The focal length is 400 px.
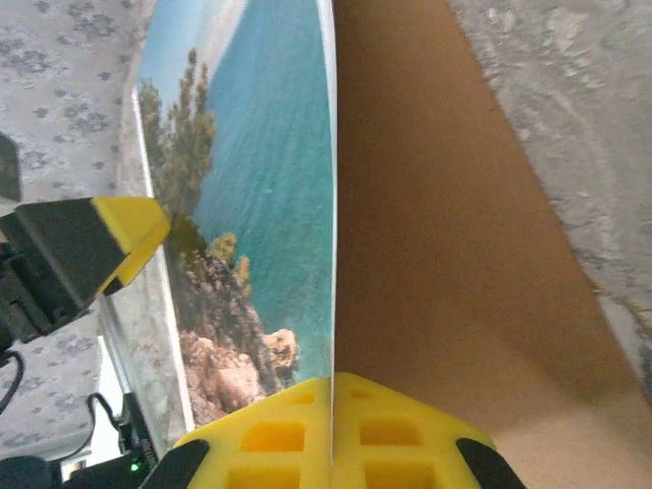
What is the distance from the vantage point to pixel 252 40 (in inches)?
8.47

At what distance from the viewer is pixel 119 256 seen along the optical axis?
218mm

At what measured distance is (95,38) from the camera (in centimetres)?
47.6

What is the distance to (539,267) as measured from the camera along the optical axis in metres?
0.102

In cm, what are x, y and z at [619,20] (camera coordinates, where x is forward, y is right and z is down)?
(8.9, 6.6, -5.0)

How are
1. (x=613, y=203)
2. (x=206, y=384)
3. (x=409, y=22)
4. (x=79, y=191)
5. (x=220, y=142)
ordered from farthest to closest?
1. (x=79, y=191)
2. (x=206, y=384)
3. (x=220, y=142)
4. (x=409, y=22)
5. (x=613, y=203)

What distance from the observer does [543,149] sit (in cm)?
10.1

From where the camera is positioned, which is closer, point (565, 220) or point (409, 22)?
point (565, 220)

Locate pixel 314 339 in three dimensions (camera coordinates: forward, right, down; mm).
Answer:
(176, -6, 42)

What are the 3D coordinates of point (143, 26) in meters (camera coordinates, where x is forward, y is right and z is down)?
(0.392, -0.183, -0.217)

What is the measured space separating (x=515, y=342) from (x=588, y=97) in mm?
64

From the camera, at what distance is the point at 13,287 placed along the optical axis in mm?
202

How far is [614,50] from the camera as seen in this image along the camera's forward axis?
0.089 m

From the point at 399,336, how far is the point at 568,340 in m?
0.054

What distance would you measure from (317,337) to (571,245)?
10.8cm

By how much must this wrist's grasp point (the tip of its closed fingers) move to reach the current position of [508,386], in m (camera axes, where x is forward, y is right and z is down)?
(0.014, 0.048, 0.003)

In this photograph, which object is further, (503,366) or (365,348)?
(365,348)

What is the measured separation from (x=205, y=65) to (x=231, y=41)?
4.1 cm

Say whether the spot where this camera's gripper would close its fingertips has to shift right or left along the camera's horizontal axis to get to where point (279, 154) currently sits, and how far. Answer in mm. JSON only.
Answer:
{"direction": "left", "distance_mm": 24}

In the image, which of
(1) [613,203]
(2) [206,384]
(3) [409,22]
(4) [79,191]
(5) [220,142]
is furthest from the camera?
(4) [79,191]

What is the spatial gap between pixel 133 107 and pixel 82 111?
130 mm

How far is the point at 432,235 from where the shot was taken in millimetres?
127

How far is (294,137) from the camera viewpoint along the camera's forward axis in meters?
0.184

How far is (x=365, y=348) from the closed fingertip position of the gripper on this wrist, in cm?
5.8

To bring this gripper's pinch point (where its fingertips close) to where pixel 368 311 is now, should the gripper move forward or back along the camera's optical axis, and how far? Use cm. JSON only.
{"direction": "forward", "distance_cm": 5.5}

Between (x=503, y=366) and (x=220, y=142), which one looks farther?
(x=220, y=142)

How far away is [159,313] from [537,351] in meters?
0.331
